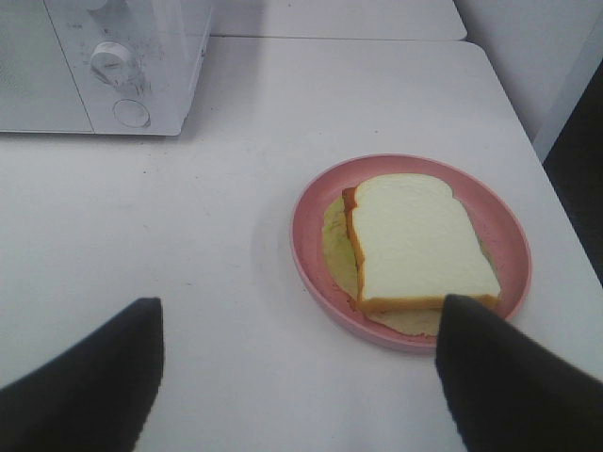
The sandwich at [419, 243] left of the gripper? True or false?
False.
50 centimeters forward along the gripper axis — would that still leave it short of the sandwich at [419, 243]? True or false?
False.
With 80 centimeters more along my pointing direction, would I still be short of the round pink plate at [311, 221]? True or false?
False.
